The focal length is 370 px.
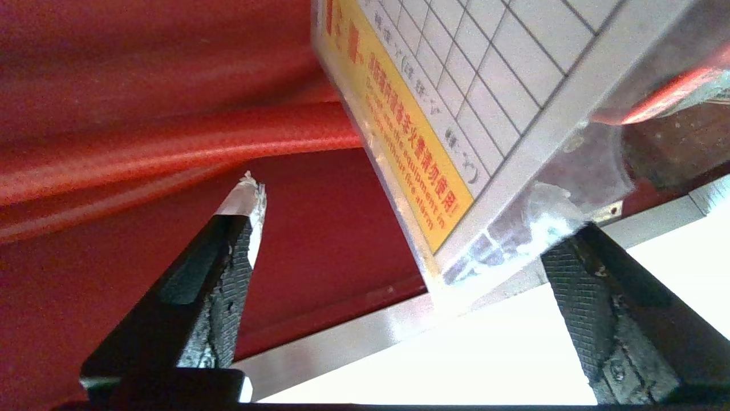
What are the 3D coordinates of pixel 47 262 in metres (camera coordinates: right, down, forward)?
(-0.176, 0.029, 0.205)

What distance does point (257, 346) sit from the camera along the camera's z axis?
21.4 cm

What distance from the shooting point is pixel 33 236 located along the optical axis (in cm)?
20.9

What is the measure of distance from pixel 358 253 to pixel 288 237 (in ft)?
0.15

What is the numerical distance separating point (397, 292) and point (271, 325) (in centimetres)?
8.1

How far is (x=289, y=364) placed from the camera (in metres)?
0.21

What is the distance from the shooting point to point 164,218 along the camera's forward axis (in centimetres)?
22.9

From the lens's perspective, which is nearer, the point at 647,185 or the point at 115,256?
the point at 115,256

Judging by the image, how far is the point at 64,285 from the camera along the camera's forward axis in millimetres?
203

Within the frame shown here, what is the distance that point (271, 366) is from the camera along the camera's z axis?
21.2cm

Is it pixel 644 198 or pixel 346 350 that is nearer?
pixel 346 350

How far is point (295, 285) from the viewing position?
23.0 cm

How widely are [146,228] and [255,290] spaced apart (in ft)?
0.25

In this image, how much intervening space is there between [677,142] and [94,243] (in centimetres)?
39.9

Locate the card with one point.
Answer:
(456, 85)

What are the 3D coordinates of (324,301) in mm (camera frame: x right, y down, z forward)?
(-26, 57, 232)

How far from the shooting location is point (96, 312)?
7.99 inches
